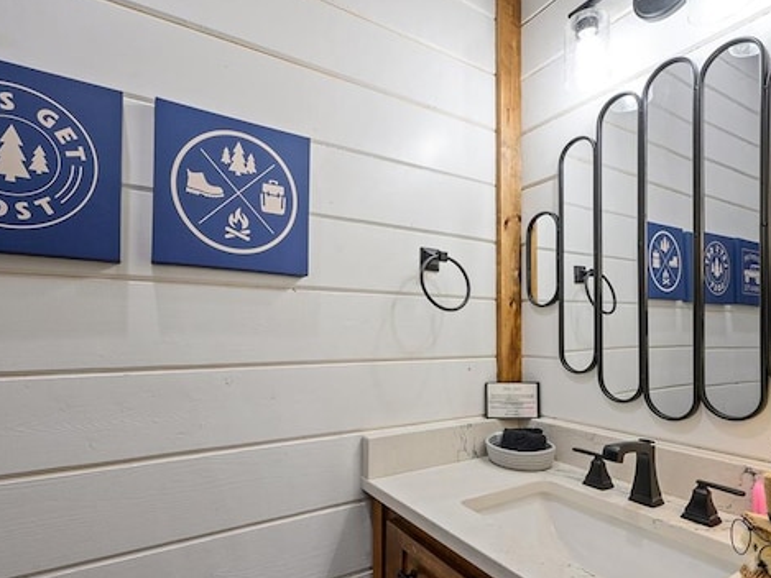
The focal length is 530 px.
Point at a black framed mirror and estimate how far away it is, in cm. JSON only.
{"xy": [730, 229], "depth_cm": 96.8}
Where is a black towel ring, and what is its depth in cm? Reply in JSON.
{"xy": [434, 266], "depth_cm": 122.9}
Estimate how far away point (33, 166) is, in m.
0.824
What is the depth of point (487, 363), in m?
1.338
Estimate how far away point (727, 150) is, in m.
0.968
